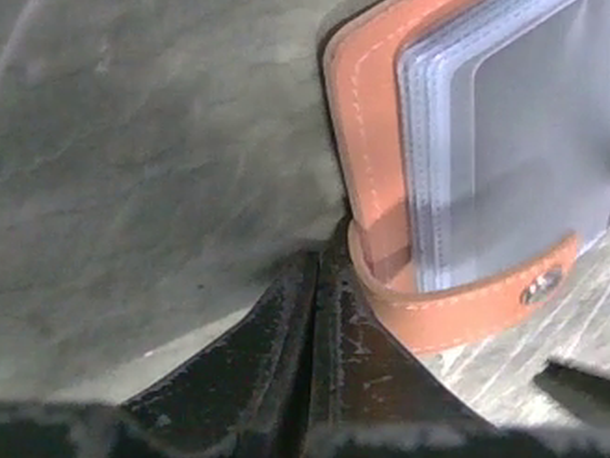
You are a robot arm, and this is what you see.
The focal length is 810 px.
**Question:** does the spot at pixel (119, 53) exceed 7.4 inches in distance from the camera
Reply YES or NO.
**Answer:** NO.

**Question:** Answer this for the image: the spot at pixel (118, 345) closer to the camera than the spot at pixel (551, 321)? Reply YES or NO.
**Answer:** YES.

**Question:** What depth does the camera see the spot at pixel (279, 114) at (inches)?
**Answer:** 4.8

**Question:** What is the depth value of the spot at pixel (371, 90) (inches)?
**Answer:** 4.8

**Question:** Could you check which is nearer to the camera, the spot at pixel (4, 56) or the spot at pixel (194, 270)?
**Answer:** spot at pixel (4, 56)

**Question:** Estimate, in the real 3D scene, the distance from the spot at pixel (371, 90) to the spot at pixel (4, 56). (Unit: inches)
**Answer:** 2.2

